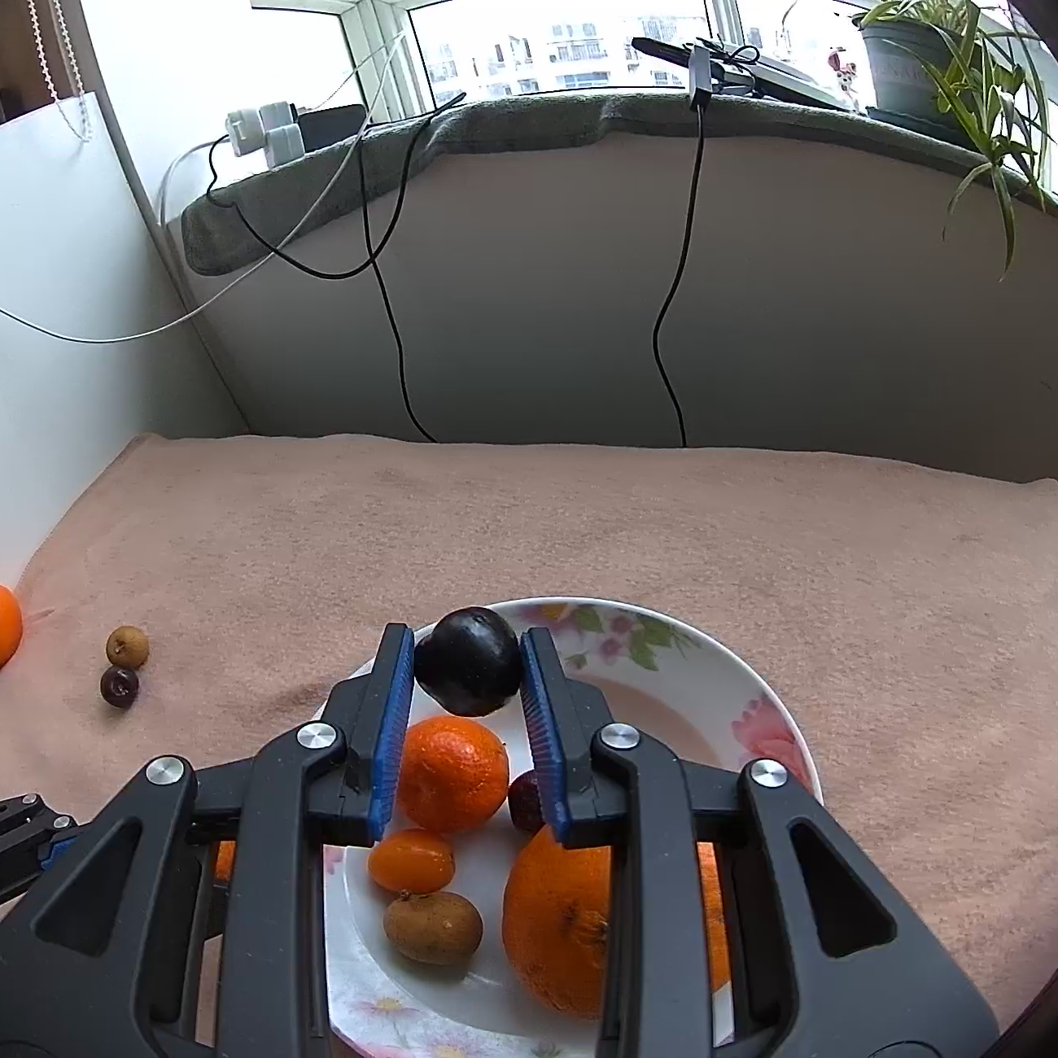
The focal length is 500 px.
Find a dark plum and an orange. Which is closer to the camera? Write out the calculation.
Dark plum: at (468, 662), depth ≈ 11.0 cm
Orange: at (455, 773), depth ≈ 13.6 cm
Depths: 11.0 < 13.6
Closer to the camera: dark plum
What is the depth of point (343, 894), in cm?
12.8
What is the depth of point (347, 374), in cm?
47.2
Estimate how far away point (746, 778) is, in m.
0.066
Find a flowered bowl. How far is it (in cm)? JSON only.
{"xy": [662, 674], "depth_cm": 15.7}
